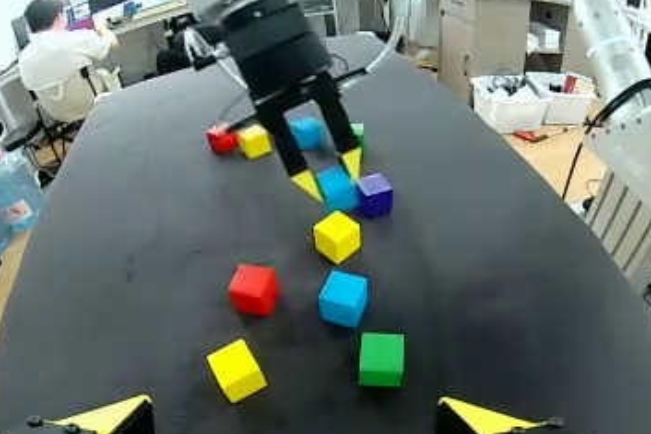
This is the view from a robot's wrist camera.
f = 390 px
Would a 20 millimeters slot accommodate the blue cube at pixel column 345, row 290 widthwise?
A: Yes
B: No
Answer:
B: No
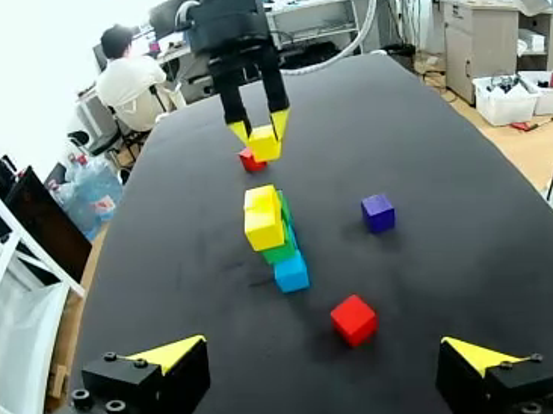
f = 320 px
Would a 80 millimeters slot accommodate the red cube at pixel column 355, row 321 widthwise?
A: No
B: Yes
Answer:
B: Yes
